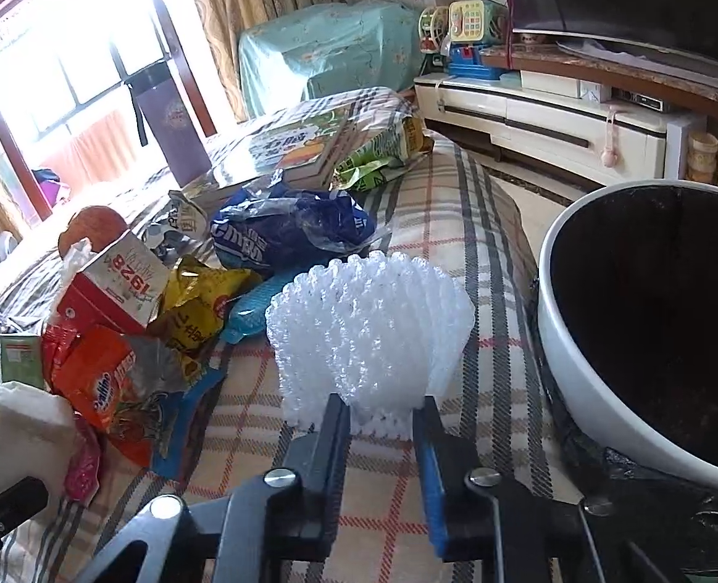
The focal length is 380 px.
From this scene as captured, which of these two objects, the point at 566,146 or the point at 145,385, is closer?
the point at 145,385

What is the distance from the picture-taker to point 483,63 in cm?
115.1

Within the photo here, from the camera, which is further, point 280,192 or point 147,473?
point 280,192

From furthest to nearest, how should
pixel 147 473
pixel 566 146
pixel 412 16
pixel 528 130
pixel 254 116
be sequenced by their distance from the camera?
pixel 254 116
pixel 412 16
pixel 528 130
pixel 566 146
pixel 147 473

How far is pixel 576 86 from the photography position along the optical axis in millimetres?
893

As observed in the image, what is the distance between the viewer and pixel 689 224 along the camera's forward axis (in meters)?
0.177

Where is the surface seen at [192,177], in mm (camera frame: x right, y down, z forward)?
(-248, -171, 510)

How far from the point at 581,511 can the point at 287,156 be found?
14.98 inches

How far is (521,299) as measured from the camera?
0.179 meters

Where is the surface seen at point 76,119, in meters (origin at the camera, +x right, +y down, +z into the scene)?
(-2.779, -1.712, 2.677)

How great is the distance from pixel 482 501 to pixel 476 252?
153 millimetres

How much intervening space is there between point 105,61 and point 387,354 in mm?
4189

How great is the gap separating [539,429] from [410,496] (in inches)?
2.04

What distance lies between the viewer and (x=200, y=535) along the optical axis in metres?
0.061

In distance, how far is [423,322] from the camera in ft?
0.399

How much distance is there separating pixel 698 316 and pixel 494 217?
17.5cm

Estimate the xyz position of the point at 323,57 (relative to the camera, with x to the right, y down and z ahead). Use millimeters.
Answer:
(-173, -1078, 1511)

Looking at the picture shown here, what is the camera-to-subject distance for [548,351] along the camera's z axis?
0.137m

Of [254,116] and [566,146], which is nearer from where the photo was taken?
[566,146]

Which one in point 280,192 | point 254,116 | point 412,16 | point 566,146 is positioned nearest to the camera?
point 280,192

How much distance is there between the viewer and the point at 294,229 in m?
0.196

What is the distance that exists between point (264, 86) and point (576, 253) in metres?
2.074

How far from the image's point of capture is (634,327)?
22.1 cm
